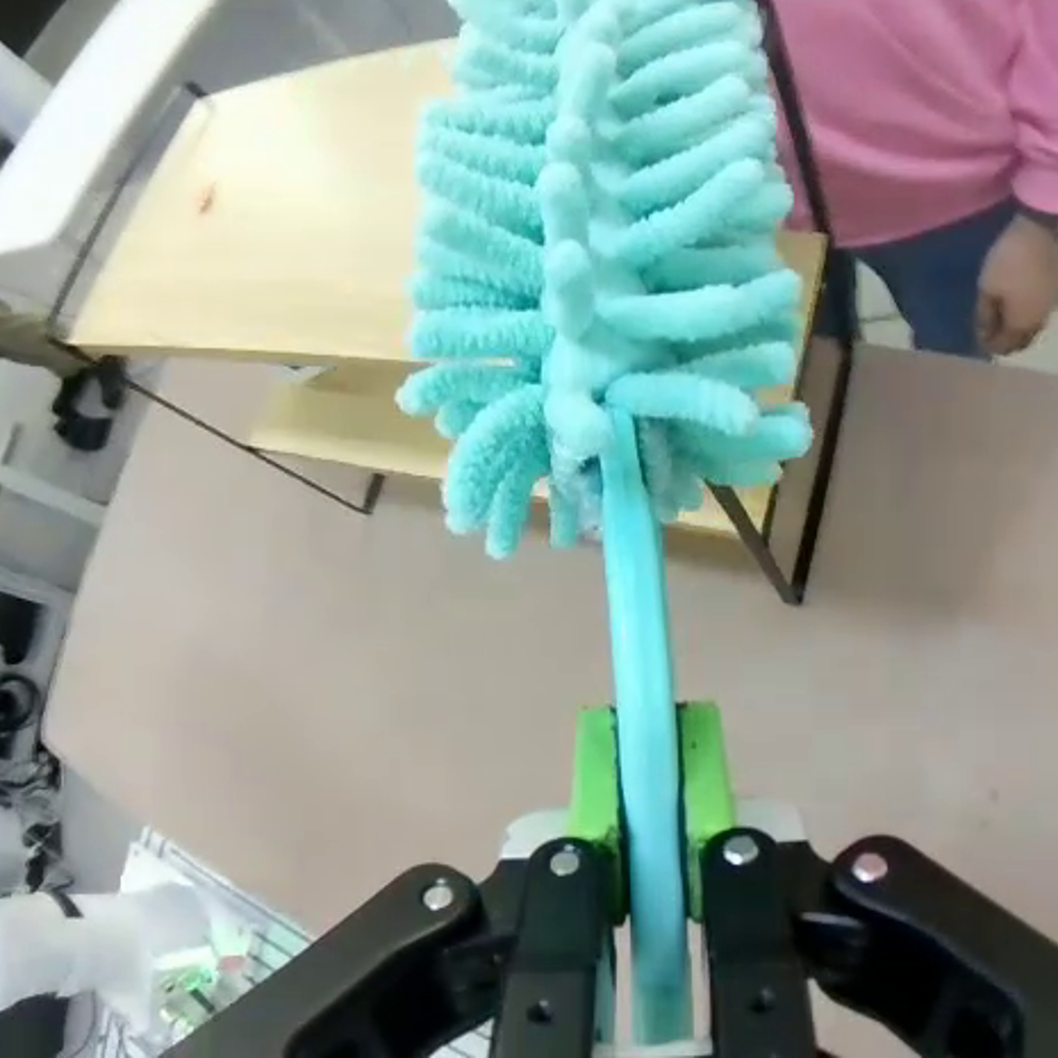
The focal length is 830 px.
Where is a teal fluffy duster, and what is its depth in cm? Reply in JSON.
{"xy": [606, 278], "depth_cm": 12.4}
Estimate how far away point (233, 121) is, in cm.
43.6
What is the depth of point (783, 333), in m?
0.131
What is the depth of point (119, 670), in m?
0.813
